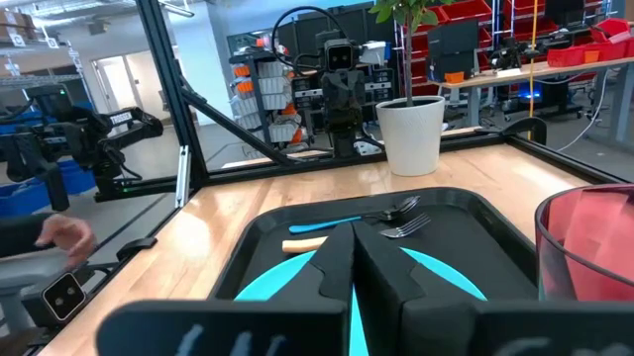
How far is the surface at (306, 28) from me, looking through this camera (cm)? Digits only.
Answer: 414.5
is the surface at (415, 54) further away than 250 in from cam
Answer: no
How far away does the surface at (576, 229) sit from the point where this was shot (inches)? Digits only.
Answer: 6.1
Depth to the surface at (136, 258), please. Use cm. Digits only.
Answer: 48.5
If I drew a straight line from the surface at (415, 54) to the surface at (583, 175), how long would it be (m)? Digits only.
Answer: 3.477
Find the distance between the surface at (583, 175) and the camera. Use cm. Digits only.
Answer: 48.5
